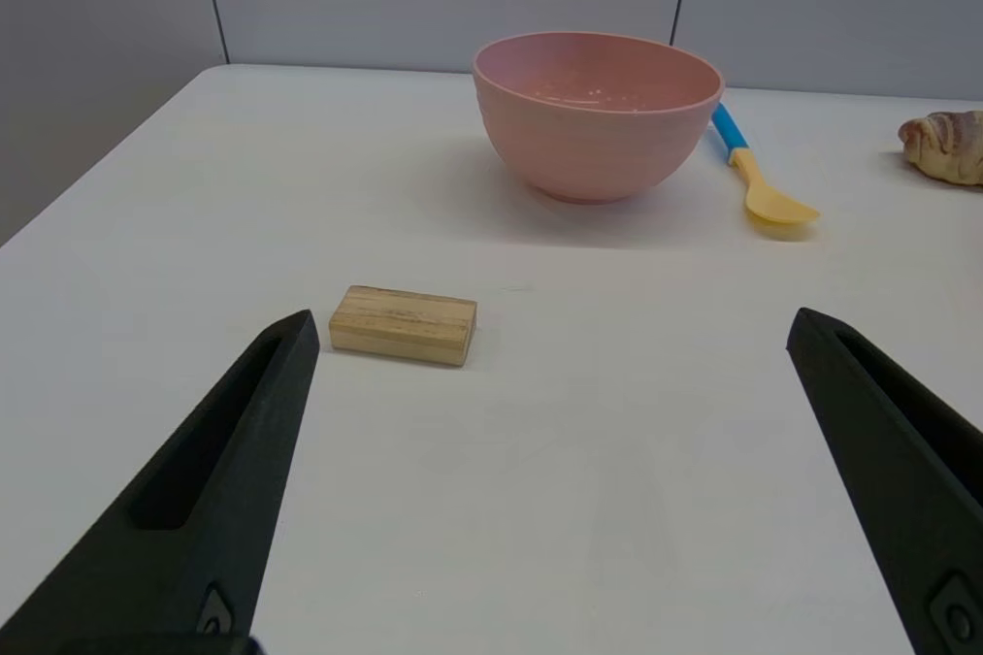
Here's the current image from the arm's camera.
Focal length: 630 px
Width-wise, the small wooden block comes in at 1.2 in.
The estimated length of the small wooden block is 2.5 in.
